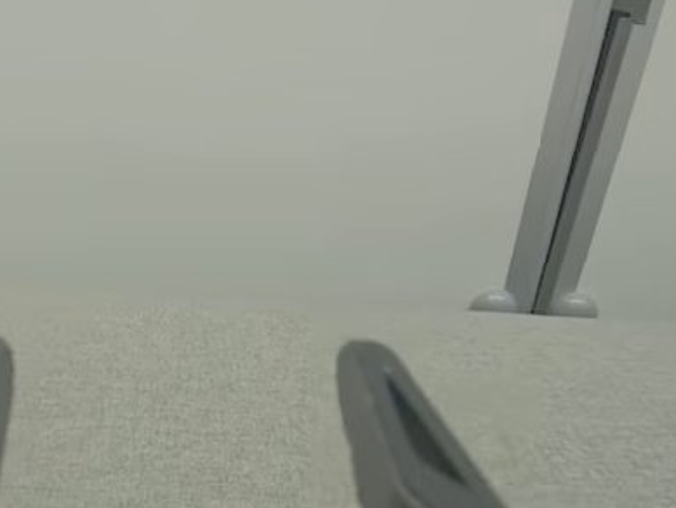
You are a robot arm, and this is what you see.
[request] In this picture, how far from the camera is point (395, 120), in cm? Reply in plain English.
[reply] Relative to the camera, point (395, 120) sits at a depth of 68.8 centimeters.
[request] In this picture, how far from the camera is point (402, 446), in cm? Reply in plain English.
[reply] Relative to the camera, point (402, 446) sits at a depth of 8.7 centimeters.
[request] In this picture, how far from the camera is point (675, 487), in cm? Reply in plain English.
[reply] Relative to the camera, point (675, 487) sits at a depth of 31.8 centimeters.
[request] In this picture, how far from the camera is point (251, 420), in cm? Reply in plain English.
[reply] Relative to the camera, point (251, 420) sits at a depth of 32.6 centimeters.
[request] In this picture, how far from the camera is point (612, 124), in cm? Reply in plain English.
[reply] Relative to the camera, point (612, 124) sits at a depth of 71.3 centimeters.
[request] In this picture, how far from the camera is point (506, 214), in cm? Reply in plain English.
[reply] Relative to the camera, point (506, 214) sits at a depth of 73.1 centimeters.
